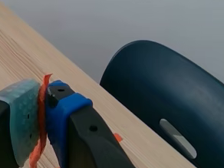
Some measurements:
Prompt: Tell me if the point at column 168, row 43 is beyond 300 centimeters from the camera.
(1) No
(2) Yes
Response: (1)

Prompt: Which object lies further away from the lens, the point at column 163, row 110 or the point at column 21, row 30?
(1) the point at column 163, row 110
(2) the point at column 21, row 30
Response: (2)

Prompt: Work out whether the point at column 209, row 57 or the point at column 74, row 109 is the more distant one.
(1) the point at column 74, row 109
(2) the point at column 209, row 57
Response: (2)

Prompt: Along the viewing direction, how far away is the point at column 92, row 93?
(1) 64.2 centimeters
(2) 100.0 centimeters
(3) 41.3 centimeters
Response: (1)

Prompt: Is distance camera to the point at column 46, row 54 smaller than 200 centimeters?
(1) No
(2) Yes
Response: (2)

